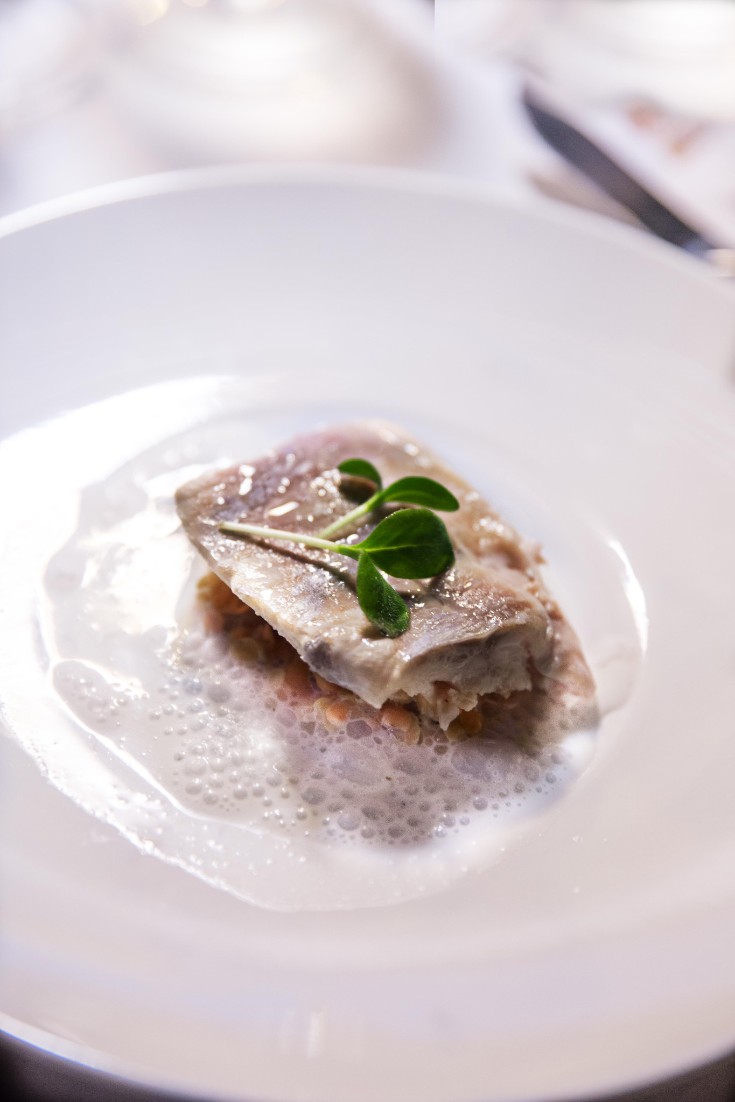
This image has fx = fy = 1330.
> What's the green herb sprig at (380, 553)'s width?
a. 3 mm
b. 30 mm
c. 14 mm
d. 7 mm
b. 30 mm
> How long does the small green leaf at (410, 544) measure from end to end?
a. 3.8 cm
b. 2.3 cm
b. 2.3 cm
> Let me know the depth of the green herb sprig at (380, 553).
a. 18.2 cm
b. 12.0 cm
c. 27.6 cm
c. 27.6 cm
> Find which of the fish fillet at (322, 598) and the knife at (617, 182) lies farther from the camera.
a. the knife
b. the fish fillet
a. the knife
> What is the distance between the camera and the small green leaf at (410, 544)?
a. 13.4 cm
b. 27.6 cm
b. 27.6 cm
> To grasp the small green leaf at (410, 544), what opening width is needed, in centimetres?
1.4 cm.
